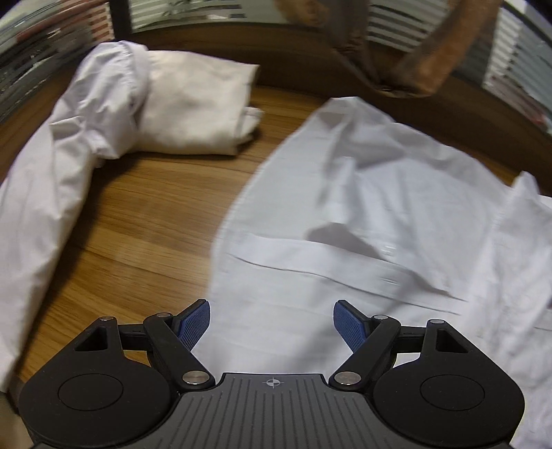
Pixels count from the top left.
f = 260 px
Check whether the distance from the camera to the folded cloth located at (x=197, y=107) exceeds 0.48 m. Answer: No.
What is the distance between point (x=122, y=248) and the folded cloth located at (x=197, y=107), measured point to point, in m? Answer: 0.195 m.
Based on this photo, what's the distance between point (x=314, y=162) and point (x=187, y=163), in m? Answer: 0.159 m.
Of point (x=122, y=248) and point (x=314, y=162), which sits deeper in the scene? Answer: Point (x=314, y=162).
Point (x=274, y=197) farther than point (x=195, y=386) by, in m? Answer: 0.220 m.
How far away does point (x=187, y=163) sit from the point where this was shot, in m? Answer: 0.300 m.
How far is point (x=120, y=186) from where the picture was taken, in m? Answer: 0.273 m.
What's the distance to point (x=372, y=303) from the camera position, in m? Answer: 0.206 m.
